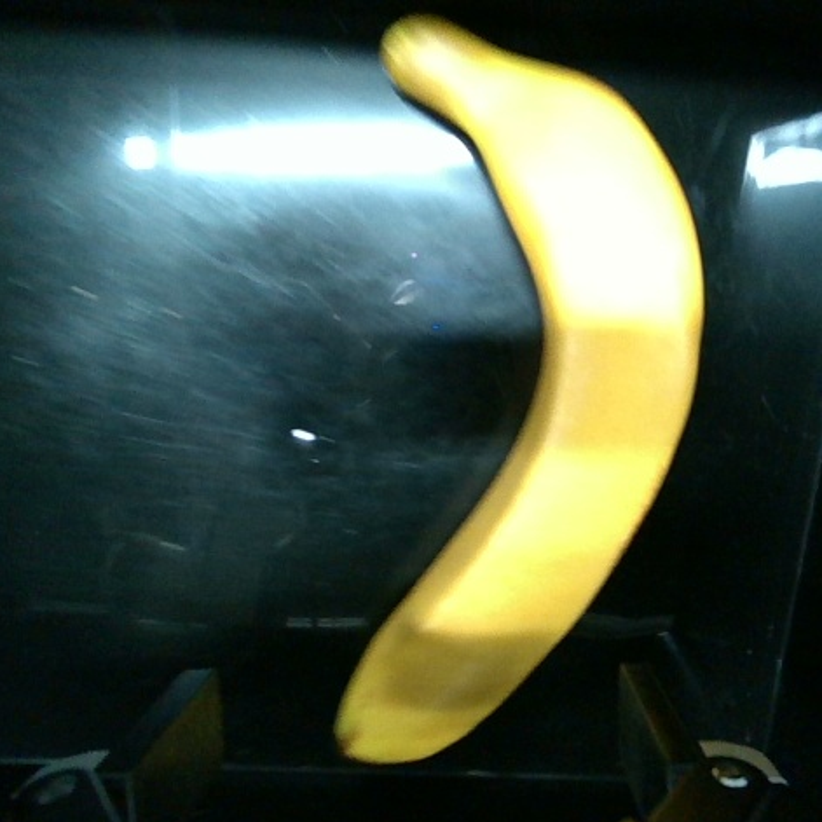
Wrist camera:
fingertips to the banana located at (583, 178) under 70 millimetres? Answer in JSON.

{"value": false}

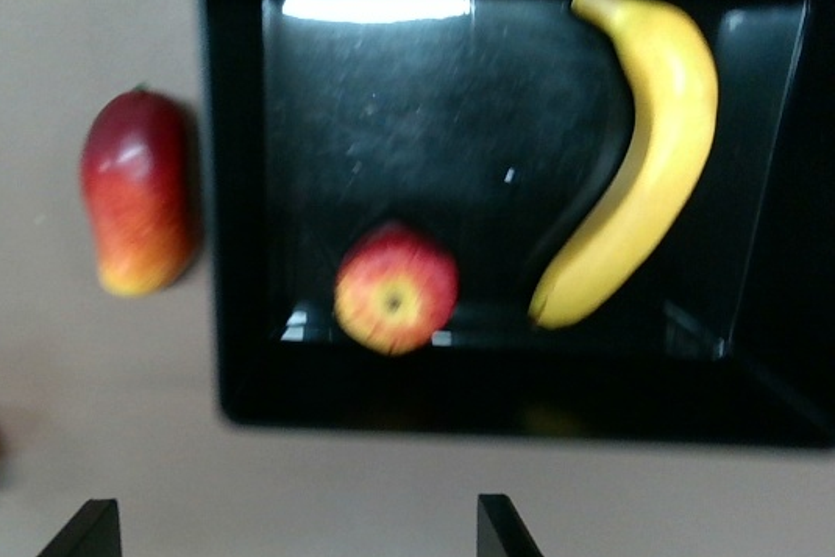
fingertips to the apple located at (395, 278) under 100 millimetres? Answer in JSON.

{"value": false}

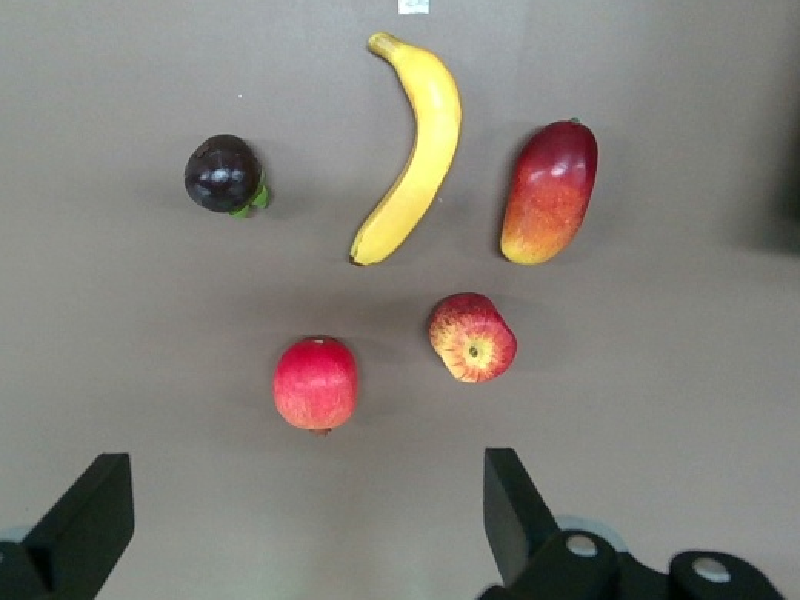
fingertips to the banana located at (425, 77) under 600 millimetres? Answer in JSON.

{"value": true}

